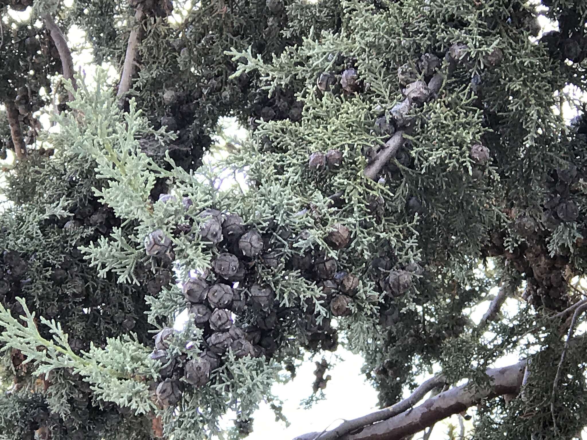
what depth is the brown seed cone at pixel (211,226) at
24.4 in
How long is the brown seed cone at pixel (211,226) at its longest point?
0.9 in
